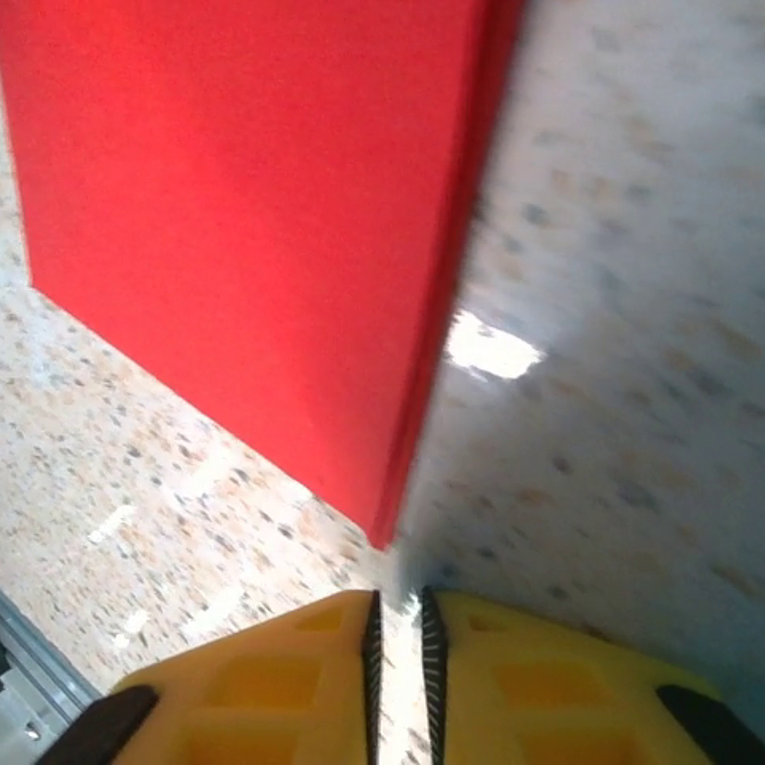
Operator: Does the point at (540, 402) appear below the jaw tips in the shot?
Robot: no
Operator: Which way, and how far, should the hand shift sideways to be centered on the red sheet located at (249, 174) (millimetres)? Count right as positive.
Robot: -20
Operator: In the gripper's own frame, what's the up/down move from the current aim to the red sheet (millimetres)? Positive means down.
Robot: -61
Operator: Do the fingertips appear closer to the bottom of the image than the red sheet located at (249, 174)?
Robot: yes
